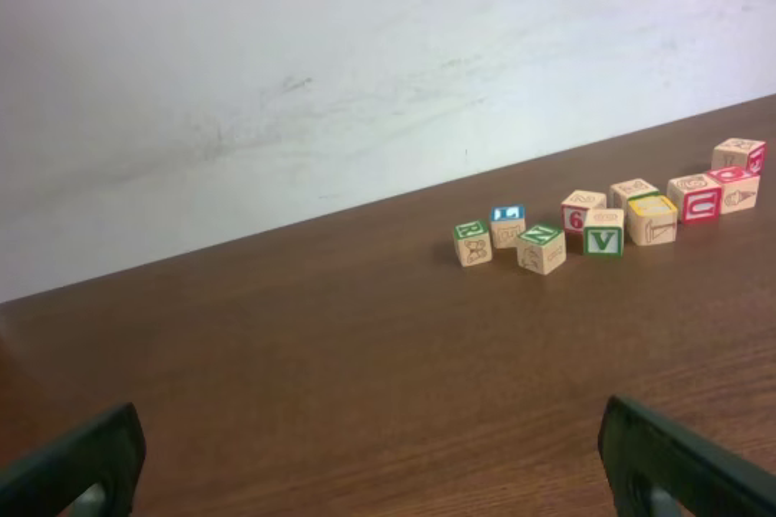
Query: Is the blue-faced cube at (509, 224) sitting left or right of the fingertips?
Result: right
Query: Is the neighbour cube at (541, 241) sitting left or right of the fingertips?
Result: right
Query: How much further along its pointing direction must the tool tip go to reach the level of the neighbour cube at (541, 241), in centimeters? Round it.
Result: Around 29 centimeters to go.
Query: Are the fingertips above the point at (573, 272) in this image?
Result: No.
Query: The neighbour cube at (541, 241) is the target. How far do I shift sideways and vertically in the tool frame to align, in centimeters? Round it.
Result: Move 14 centimeters right and 9 centimeters down.
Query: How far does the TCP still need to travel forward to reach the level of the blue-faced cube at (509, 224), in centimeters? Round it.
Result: 34 centimeters.
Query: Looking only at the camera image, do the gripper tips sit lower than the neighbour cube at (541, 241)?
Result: Yes.
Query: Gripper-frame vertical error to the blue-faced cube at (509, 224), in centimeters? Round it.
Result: Shift 9 centimeters down.
